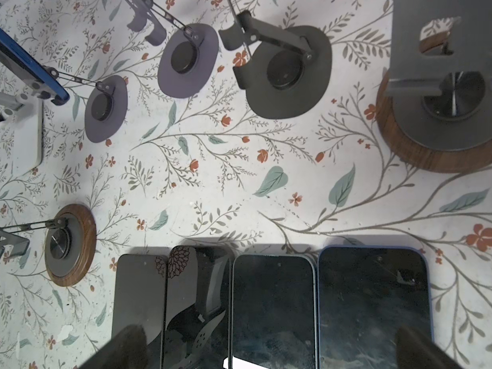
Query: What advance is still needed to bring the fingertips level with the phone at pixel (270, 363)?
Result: Approximately 6.4cm.
